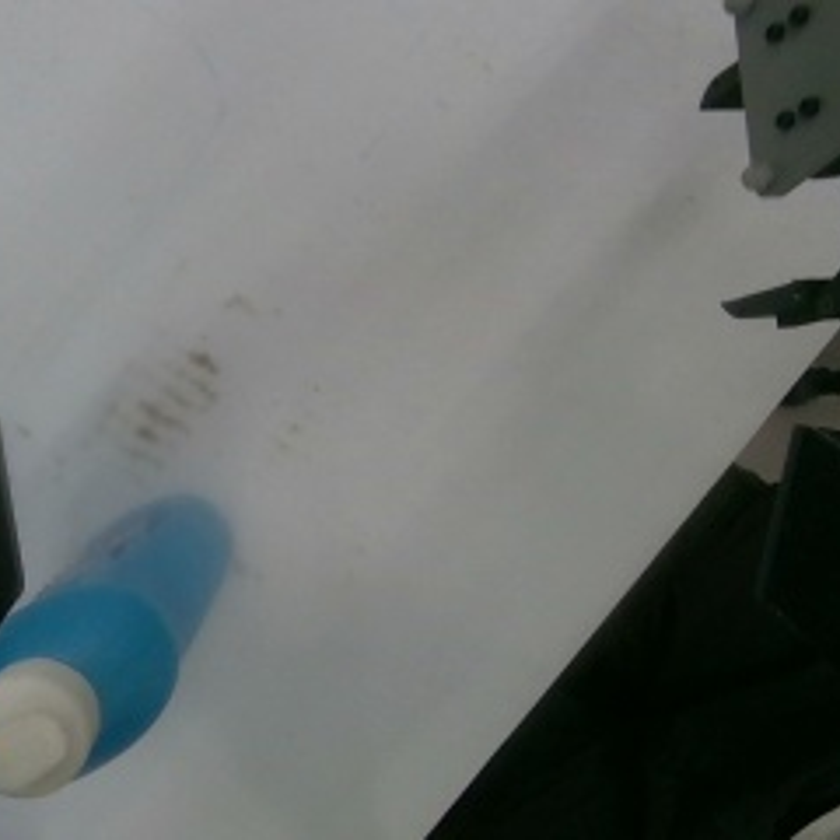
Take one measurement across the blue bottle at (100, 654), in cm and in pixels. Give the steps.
True size ≈ 4.8 cm
Opposite edges: (44, 593), (156, 715)
Apparent size = √((156 − 44)² + (715 − 593)²) = 166 px
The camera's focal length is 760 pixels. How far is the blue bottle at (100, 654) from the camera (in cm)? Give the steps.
Depth = focal length × true size ÷ apparent size = 760 × 4.8 ÷ 166 = 22.0 cm
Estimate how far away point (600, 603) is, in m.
0.384
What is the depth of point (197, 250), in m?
0.368
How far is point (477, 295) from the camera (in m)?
0.371
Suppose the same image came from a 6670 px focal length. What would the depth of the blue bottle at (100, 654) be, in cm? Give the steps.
Depth = focal length × true size ÷ apparent size = 6670 × 4.8 ÷ 166 = 192.9 cm
